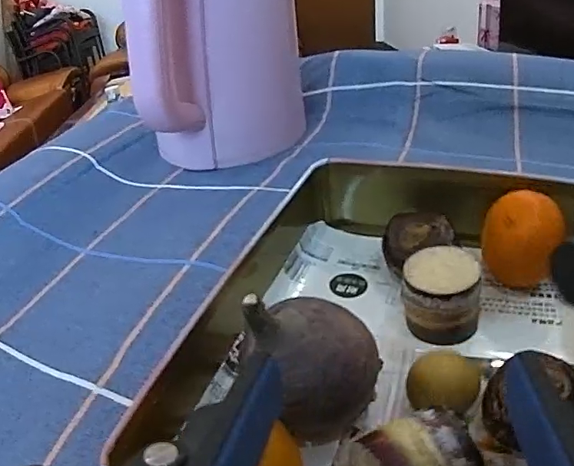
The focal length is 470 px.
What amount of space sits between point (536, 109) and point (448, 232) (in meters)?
0.226

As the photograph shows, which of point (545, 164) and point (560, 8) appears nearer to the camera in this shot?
point (545, 164)

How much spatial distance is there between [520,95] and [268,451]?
36.4cm

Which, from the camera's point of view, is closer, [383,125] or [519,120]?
[519,120]

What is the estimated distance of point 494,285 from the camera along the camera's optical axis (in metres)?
0.211

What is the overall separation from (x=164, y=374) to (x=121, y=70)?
10.980ft

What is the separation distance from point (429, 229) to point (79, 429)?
18.2cm

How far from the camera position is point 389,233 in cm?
22.8

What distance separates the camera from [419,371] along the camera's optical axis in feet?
0.495

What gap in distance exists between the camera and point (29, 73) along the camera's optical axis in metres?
3.260

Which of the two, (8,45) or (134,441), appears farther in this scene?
(8,45)

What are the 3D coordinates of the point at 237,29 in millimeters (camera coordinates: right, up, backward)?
(-43, 150, -327)

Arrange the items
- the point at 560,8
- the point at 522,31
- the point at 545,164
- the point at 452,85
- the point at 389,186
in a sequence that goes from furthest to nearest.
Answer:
the point at 522,31 > the point at 560,8 > the point at 452,85 > the point at 545,164 > the point at 389,186

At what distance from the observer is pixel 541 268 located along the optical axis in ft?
0.598

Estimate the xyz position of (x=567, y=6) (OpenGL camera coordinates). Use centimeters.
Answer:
(99.3, 86.8, -137.0)

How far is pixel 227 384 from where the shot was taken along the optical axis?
0.176m

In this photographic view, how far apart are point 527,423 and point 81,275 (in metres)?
0.253

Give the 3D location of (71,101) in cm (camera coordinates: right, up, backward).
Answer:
(-153.1, 88.8, -294.3)

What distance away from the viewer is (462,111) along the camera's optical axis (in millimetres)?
380

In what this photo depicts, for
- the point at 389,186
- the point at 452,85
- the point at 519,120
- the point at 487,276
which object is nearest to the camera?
the point at 487,276

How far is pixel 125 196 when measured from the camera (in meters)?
0.352

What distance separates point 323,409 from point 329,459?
0.084 feet

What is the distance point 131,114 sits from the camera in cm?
45.4
